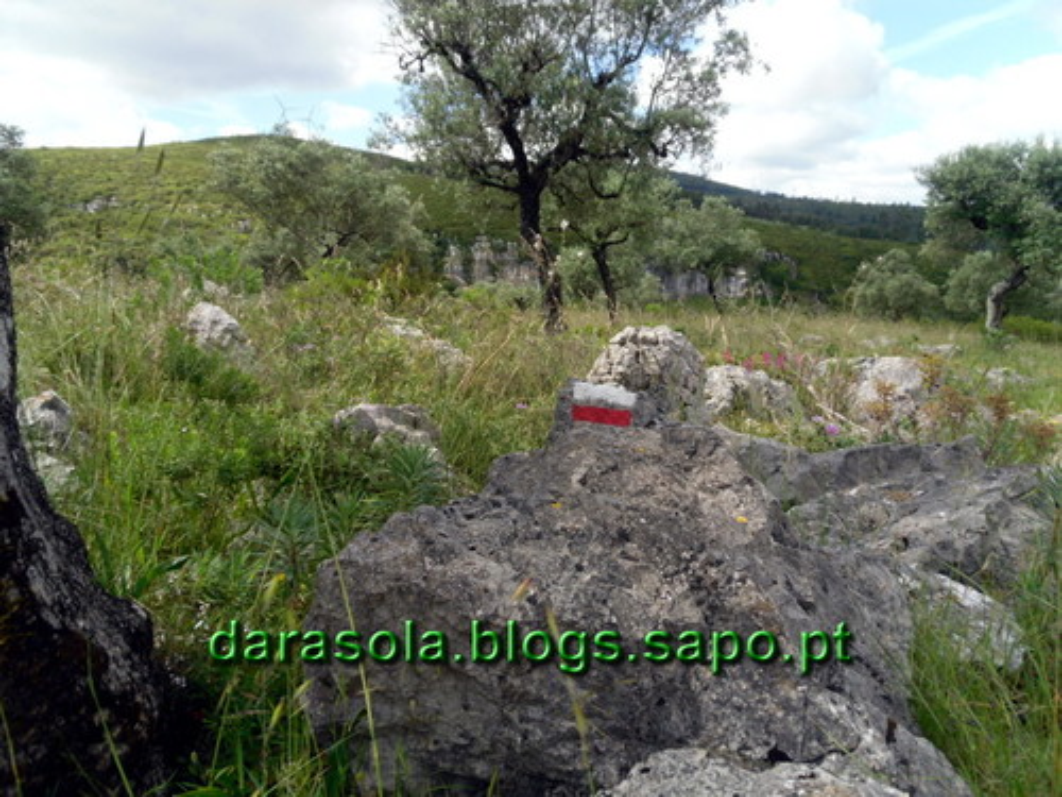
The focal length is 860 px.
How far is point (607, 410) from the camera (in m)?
2.24
